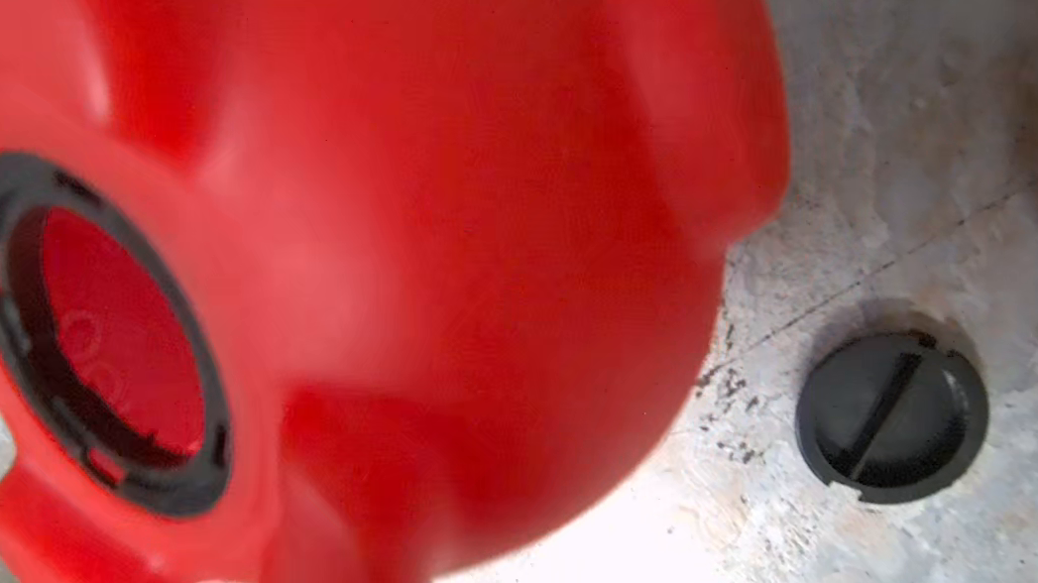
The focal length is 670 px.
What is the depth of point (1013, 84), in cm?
12.5
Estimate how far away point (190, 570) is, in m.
0.078
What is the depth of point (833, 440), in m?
0.147
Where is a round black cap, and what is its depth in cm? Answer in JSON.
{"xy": [891, 421], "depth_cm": 14.2}
